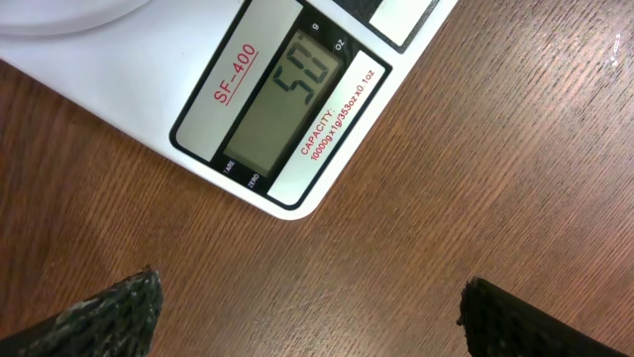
Please work out how wide the display is.
1. 2.0 centimeters
2. 0.9 centimeters
3. 0.4 centimeters
1.
Need to know how long the display is before moving on.
1. 5.1 centimeters
2. 2.9 centimeters
1.
In the actual world, the display @ x=307, y=67 is how far from the scale @ x=250, y=84?
1. 3.4 centimeters
2. 2.1 centimeters
3. 5.4 centimeters
2.
